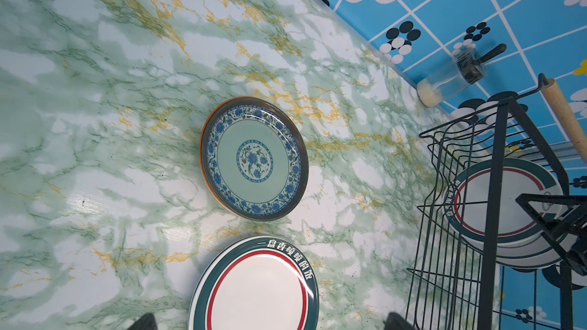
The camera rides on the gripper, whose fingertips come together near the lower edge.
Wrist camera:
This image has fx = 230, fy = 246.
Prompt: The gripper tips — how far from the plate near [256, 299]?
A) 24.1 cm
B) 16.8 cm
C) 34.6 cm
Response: A) 24.1 cm

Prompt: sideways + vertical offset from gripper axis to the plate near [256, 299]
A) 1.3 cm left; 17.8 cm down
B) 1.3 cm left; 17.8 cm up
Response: A) 1.3 cm left; 17.8 cm down

